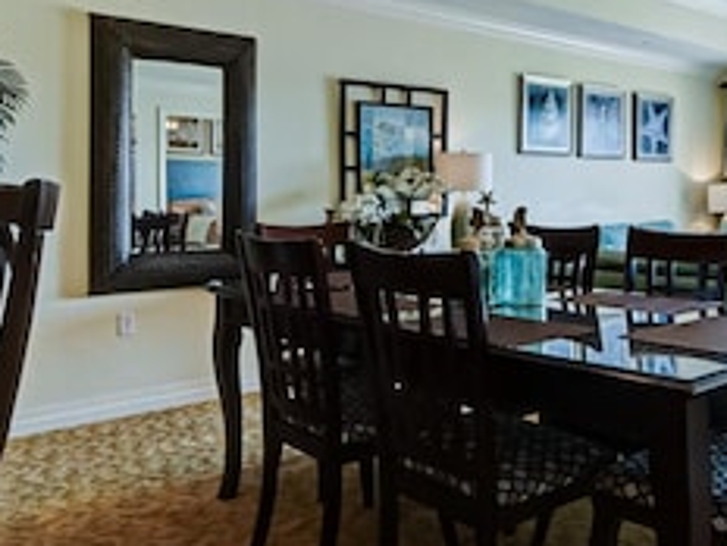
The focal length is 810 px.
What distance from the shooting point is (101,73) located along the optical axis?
12.6ft

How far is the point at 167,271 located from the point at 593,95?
154 inches

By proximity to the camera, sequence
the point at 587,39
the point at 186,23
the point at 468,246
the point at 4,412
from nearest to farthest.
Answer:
the point at 4,412, the point at 468,246, the point at 186,23, the point at 587,39

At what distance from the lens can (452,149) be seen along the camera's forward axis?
5.36 m

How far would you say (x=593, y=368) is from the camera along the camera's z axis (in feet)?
5.42

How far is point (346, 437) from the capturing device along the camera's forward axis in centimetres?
234

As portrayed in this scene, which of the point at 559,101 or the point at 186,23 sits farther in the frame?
the point at 559,101

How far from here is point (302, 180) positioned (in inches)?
183

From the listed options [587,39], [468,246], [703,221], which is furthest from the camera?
[703,221]

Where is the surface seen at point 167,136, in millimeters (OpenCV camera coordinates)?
(-975, -713, 4098)

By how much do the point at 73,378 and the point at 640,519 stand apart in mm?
2967

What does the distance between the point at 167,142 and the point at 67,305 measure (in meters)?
0.92

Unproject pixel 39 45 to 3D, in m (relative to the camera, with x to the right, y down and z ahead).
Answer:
(-1.48, -1.07, 3.73)

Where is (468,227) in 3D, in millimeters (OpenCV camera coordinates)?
(353, -163, 2623)

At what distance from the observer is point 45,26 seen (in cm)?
374

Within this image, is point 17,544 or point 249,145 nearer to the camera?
point 17,544

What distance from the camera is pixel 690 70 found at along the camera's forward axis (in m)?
7.28

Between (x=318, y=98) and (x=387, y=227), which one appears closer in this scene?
(x=387, y=227)

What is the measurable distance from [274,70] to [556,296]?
243cm

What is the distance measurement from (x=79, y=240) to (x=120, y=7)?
3.77 ft

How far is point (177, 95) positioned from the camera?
13.5 ft

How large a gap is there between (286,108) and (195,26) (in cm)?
68

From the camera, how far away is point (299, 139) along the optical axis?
4609mm
